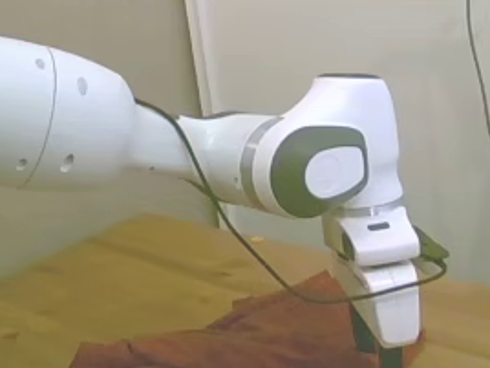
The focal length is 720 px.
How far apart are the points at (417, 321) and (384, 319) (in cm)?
3.2
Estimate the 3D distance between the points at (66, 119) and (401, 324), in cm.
36.8
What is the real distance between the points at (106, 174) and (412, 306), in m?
0.32
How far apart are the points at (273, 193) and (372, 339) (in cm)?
27.8
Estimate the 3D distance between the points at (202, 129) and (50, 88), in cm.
24.5
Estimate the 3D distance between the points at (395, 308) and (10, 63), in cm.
40.6
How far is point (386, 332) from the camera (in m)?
0.67
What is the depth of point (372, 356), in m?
0.82
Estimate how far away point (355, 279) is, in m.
0.75
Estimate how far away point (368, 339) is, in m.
0.82
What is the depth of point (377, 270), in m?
0.67
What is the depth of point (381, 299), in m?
0.66
